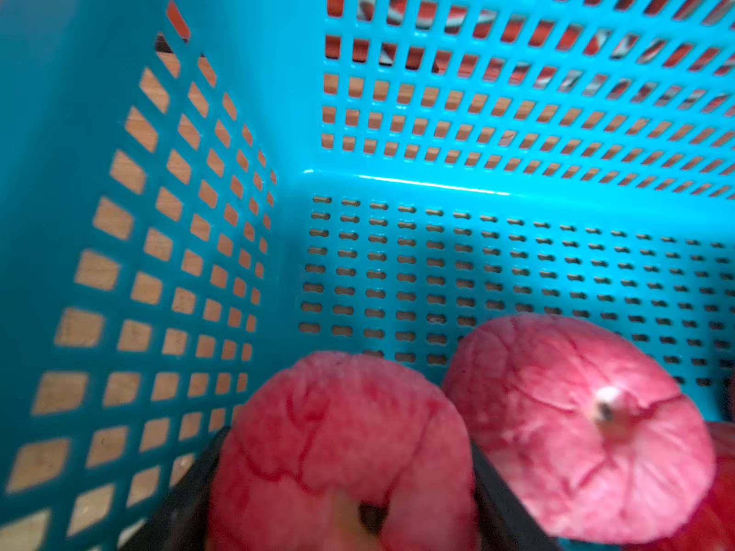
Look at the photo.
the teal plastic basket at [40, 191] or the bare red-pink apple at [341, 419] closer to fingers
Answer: the bare red-pink apple
